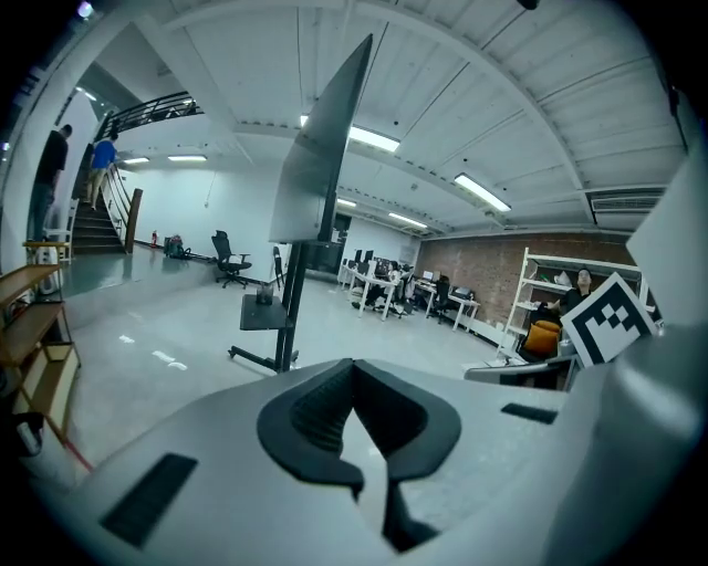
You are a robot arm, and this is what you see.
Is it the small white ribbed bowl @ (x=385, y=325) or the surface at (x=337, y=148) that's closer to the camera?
This photo doesn't show any small white ribbed bowl.
I want to know how far the surface at (x=271, y=270) is from the camera.
The camera is 11.8ft from the surface at (x=271, y=270).
how about the surface at (x=334, y=342), is it farther than 3ft from the camera
True or false?
true
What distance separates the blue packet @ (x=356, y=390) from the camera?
No blue packet in view, so I can't say.
